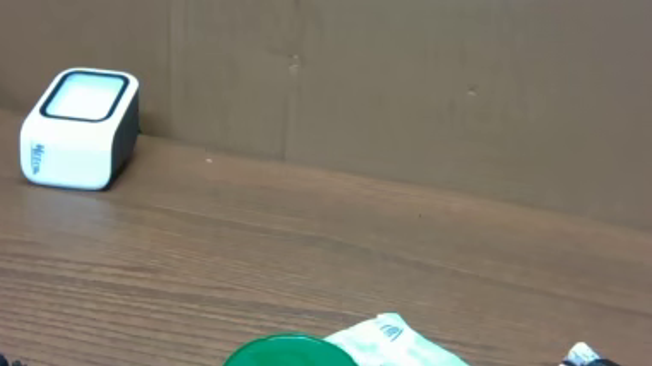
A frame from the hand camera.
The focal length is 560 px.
Q1. i need the depth for the surface at (69, 86)
A1. approx. 22.2 inches

Q2. Tell me if the surface at (48, 336) is farther away than the surface at (632, 214).
A2. no

Q3. Is the surface at (243, 103) more distant from the camera than 18 inches?
A3. yes

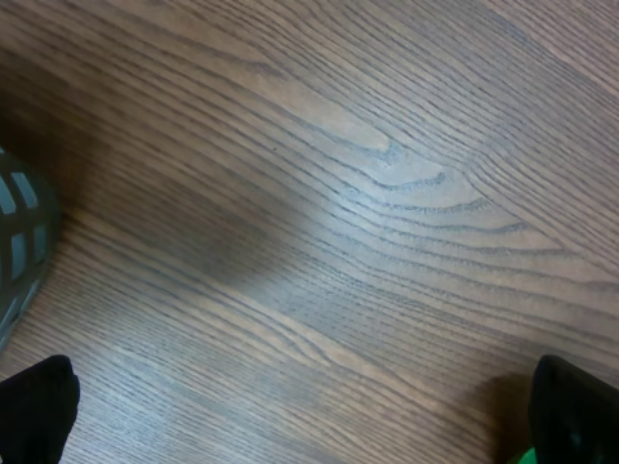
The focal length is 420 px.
Q4. i need the depth for the surface at (120, 210)
A4. approx. 9.1 inches

Q5. Is the surface at (359, 380) more distant from the camera than 23 inches?
A5. no

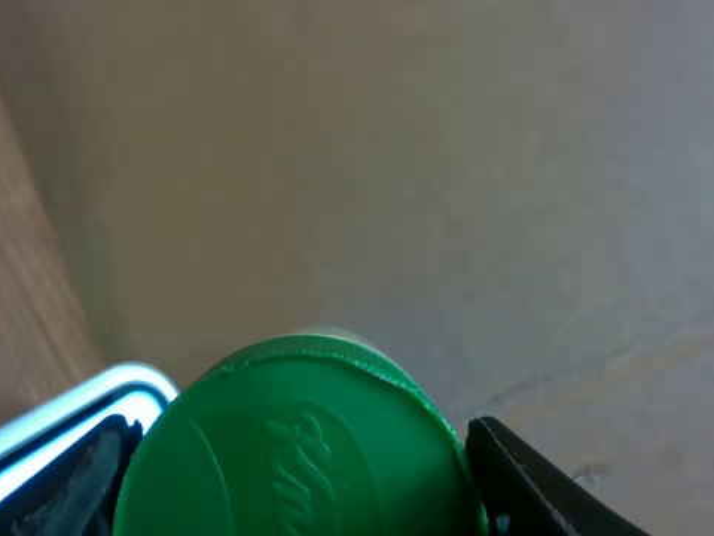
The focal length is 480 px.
Q6. i need the depth for the surface at (368, 305)
A6. approx. 10.2 inches

Q7. Is the surface at (341, 79) more distant from the camera than 26 inches?
A7. no

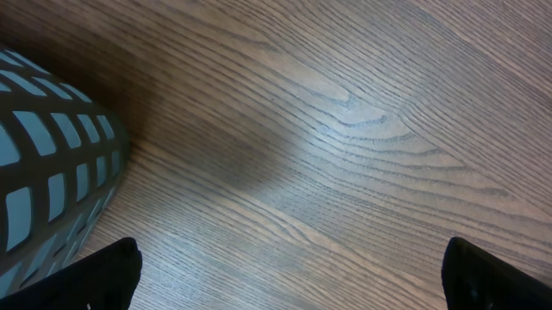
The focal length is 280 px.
Q8. i need the depth for the surface at (383, 174)
A8. approx. 10.1 inches

Q9. Is the surface at (212, 218) more distant from the camera than 5 inches?
A9. yes

